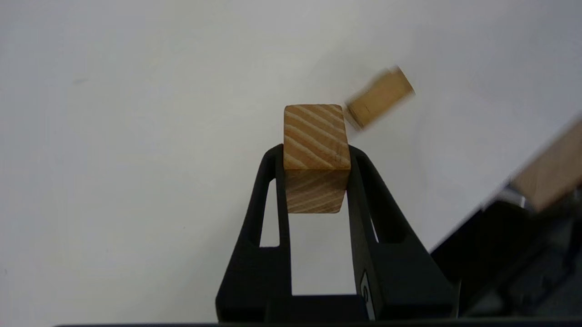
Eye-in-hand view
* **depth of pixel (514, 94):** 13 inches
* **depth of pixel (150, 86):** 12 inches
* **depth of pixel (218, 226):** 13 inches
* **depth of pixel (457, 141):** 13 inches
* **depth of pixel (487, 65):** 13 inches
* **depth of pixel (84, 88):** 12 inches
